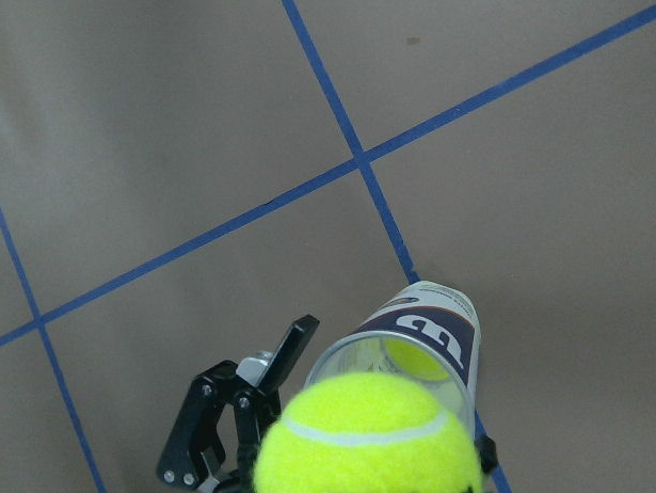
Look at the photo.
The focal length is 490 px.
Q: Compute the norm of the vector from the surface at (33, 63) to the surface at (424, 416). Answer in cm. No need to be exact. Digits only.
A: 57
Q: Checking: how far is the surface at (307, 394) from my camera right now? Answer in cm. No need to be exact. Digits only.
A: 15
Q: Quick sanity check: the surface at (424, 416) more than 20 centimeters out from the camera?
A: Nope
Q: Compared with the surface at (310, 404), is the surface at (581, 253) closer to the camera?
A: Nope
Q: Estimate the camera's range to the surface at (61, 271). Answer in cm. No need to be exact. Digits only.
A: 53
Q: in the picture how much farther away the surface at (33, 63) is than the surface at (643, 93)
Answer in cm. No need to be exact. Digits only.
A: 16
